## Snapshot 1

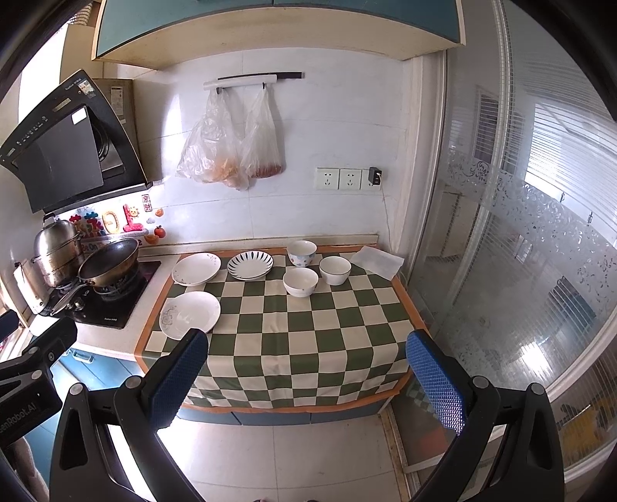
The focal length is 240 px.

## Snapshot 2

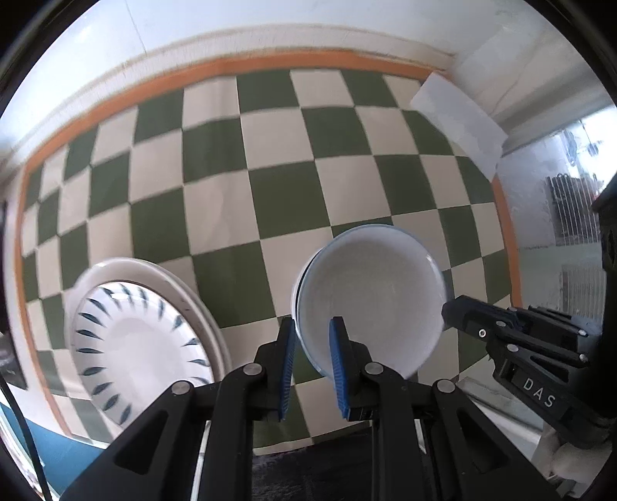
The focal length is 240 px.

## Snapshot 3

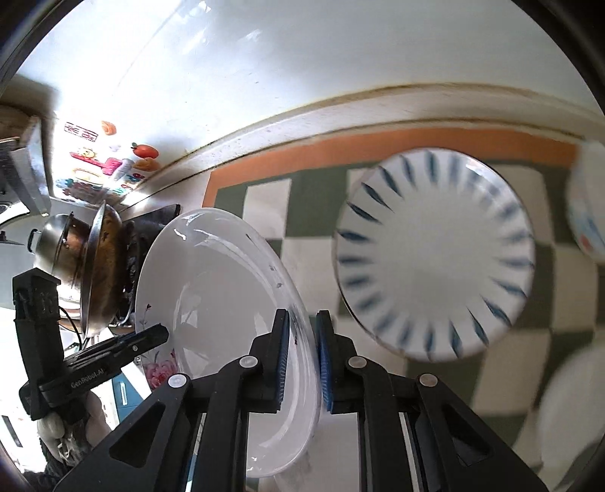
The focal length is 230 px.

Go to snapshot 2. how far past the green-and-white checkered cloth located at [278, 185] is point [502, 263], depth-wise Roughly 5.3 cm farther from the camera.
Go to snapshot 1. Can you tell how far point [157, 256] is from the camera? I'd say 102.9 cm.
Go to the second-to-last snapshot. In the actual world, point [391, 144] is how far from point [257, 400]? approx 33.0 cm
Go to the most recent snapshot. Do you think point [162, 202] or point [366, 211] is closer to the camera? Point [366, 211] is closer.
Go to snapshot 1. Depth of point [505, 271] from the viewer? The depth is 46.9 cm.
